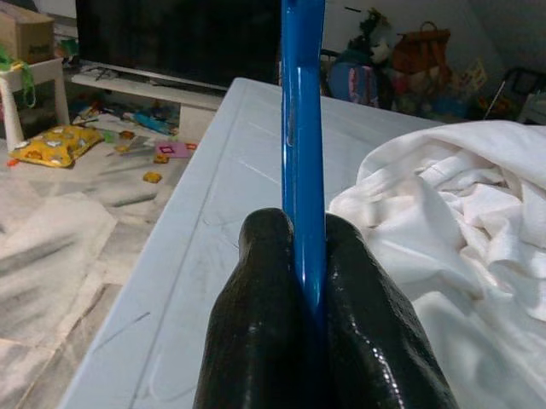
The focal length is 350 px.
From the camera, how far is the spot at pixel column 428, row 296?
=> 0.215 metres
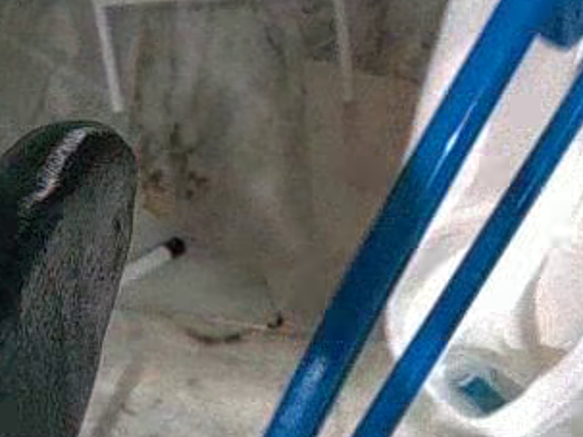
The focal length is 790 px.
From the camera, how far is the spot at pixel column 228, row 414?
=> 0.975 metres
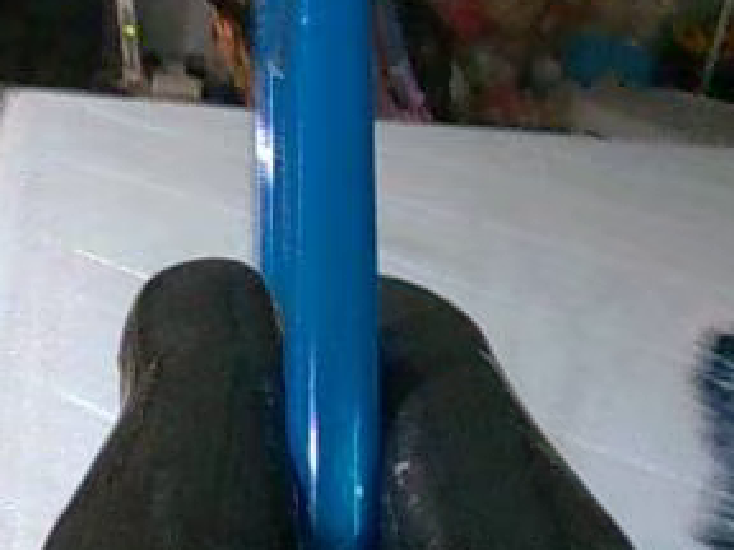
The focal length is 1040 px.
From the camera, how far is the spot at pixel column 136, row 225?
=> 0.581 metres
